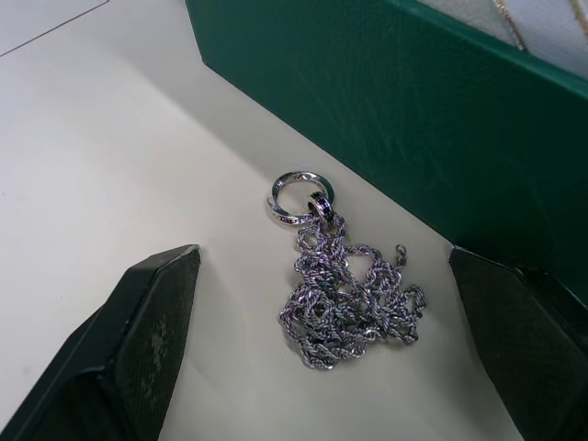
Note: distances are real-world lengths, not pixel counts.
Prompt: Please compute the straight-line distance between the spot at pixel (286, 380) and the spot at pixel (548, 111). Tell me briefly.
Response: roughly 8.0 cm

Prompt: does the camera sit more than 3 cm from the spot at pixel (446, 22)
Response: Yes

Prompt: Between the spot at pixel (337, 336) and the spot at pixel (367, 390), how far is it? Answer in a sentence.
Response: They're about 1.5 cm apart.

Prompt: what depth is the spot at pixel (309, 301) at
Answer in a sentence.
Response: The spot at pixel (309, 301) sits about 9.4 cm away.

